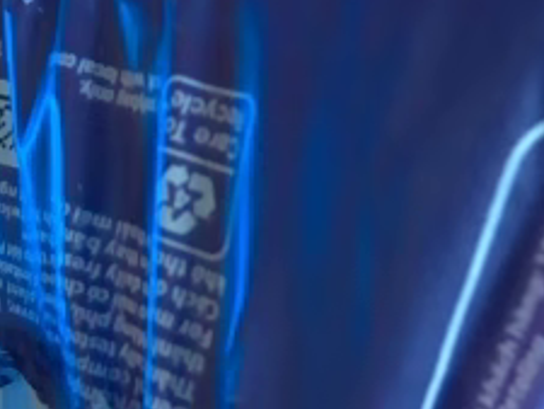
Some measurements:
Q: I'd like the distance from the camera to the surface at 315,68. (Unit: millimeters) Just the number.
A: 63
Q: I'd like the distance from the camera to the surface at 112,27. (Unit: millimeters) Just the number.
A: 72
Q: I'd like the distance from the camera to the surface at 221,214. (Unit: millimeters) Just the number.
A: 66
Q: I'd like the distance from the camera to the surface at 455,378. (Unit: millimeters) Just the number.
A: 60
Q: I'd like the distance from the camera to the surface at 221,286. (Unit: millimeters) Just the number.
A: 67
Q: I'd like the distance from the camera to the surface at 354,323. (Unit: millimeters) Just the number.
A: 62
